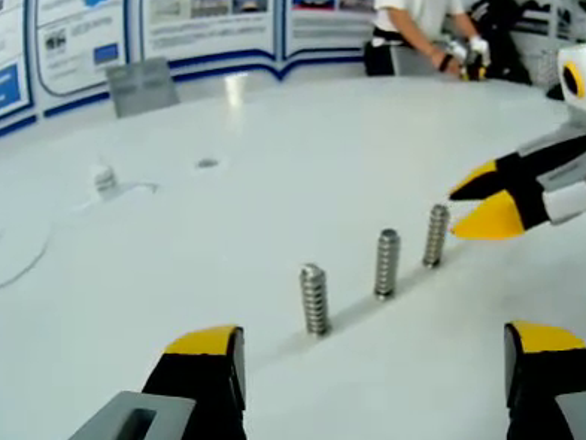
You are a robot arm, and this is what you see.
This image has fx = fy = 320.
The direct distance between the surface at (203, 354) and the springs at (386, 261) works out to 15.3 centimeters.
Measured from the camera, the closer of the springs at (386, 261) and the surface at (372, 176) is the springs at (386, 261).
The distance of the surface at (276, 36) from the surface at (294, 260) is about 220.0 centimeters.
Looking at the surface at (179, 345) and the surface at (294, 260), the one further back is the surface at (294, 260).
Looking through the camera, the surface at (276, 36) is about 202.0 centimeters away.
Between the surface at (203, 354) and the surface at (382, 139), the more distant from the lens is the surface at (382, 139).
